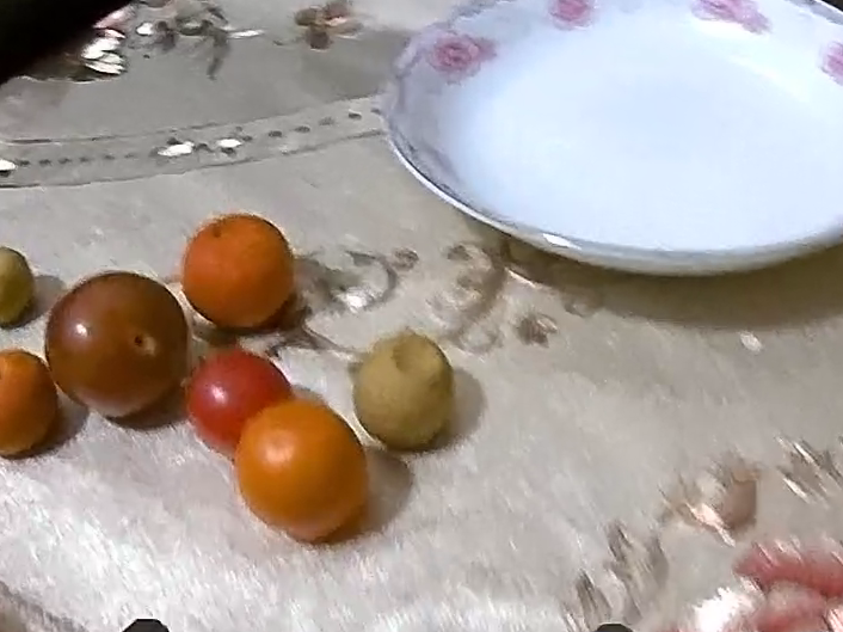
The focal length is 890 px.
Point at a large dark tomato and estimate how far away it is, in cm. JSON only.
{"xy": [118, 329], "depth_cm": 23.4}
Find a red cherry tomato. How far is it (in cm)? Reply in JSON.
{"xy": [238, 382], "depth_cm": 22.5}
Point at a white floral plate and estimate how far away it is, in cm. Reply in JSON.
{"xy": [635, 118], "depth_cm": 29.3}
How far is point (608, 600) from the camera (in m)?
0.195
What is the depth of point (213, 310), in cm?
25.6
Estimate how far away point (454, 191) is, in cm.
25.1
